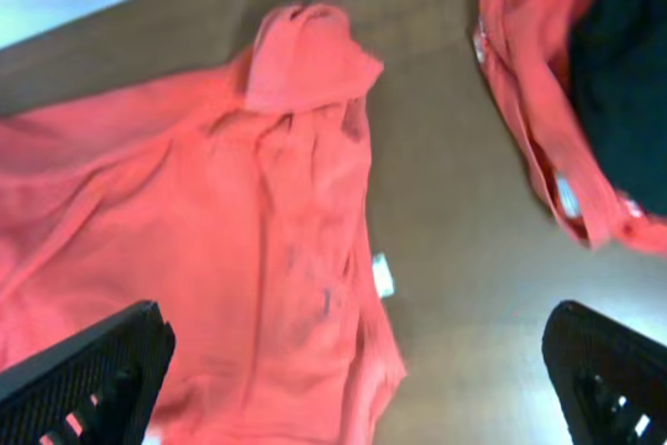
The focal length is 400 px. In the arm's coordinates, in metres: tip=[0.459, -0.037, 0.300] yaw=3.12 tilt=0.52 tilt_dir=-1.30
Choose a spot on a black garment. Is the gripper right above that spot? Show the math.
Black garment: pixel (660, 51)
Where the gripper would land: (407, 277)
Error right in the image: about 0.185 m
Error up in the image: about 0.171 m
Image right, in the arm's axes = (cos(yaw), sin(yaw)) = (cos(3.12), sin(3.12)) = (-1.000, 0.022)
Image up, in the arm's axes = (-sin(yaw), cos(yaw)) = (-0.022, -1.000)
Move = error right * image right + error up * image up = 0.185 * (-1.000, 0.022) + 0.171 * (-0.022, -1.000) = (-0.189, -0.167) m
Goal = tip + move = (0.459, -0.037) + (-0.189, -0.167) = (0.270, -0.204) m
Length of the move = sqrt((-0.189)^2 + (-0.167)^2) = 0.252 m
Lined up (within 0.02 m)? 0.252 >= 0.02, so no
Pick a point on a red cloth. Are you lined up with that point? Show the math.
Red cloth: pixel (166, 190)
Where the gripper would land: (407, 277)
Error right in the image: about -0.261 m
Error up in the image: about 0.089 m
Image right, in the arm's axes = (cos(yaw), sin(yaw)) = (cos(3.12), sin(3.12)) = (-1.000, 0.022)
Image up, in the arm's axes = (-sin(yaw), cos(yaw)) = (-0.022, -1.000)
Move = error right * image right + error up * image up = -0.261 * (-1.000, 0.022) + 0.089 * (-0.022, -1.000) = (0.259, -0.095) m
Goal = tip + move = (0.459, -0.037) + (0.259, -0.095) = (0.718, -0.132) m
Length of the move = sqrt(0.259^2 + (-0.095)^2) = 0.276 m
Lined up (within 0.02 m)? 0.276 >= 0.02, so no
